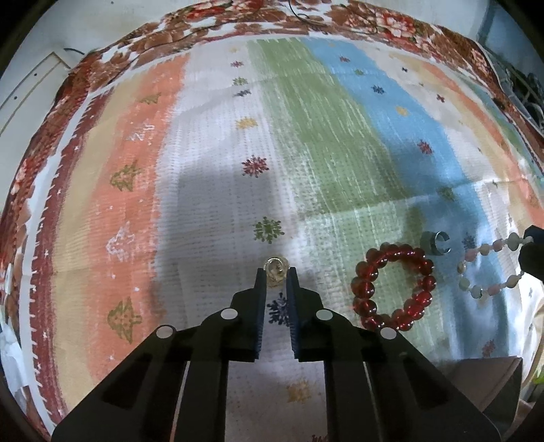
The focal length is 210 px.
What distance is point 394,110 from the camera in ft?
0.676

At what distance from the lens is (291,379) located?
0.108 m

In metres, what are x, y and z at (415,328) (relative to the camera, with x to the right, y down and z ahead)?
(0.107, 0.080, 0.119)

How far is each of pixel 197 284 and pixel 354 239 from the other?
11.8 centimetres

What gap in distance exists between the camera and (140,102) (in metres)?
0.228

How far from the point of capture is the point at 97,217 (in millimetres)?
156

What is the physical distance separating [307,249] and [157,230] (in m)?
0.119

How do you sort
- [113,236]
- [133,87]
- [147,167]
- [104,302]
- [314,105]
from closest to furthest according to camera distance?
[104,302] → [113,236] → [147,167] → [314,105] → [133,87]

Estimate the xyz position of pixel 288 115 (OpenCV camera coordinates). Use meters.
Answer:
(0.013, -0.113, 0.198)

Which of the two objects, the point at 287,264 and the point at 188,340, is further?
the point at 287,264

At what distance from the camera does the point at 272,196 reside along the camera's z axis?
0.161m

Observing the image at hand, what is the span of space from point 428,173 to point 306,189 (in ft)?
0.448

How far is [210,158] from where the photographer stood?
17.6 cm

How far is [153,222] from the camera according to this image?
0.500 feet

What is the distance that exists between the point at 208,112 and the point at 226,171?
0.094 meters

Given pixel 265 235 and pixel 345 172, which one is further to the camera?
pixel 345 172

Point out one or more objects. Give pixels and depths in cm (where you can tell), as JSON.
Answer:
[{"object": "small clear ring", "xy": [276, 268]}, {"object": "striped mat", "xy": [217, 190], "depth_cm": 16.3}]

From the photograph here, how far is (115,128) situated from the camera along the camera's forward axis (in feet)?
0.683
